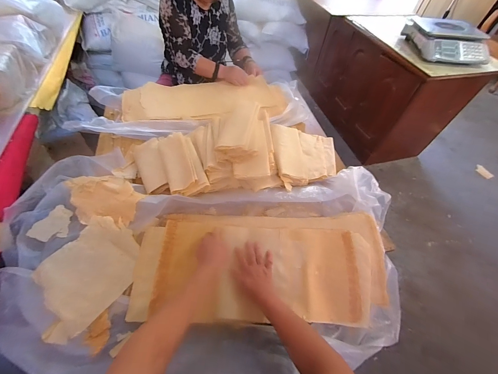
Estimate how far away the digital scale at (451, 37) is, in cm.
128.7
